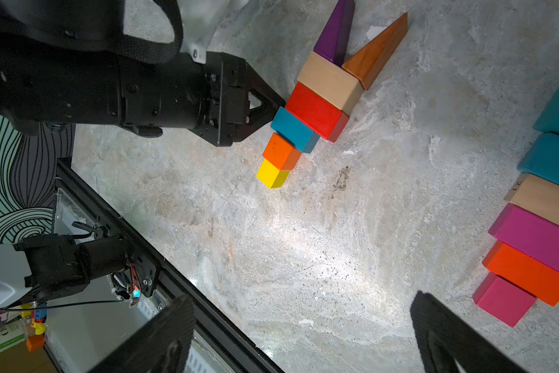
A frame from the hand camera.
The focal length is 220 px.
[request] If the beige block at (323,76) is towed to the left on screen, is it being pulled toward the pink block at (553,245)?
A) yes
B) no
[reply] B)
[request] A point one quarter of the way from the beige block at (323,76) toward the pink block at (553,245) lies on which side of the beige block at (323,76), left or right?
A) left
B) right
[reply] B)
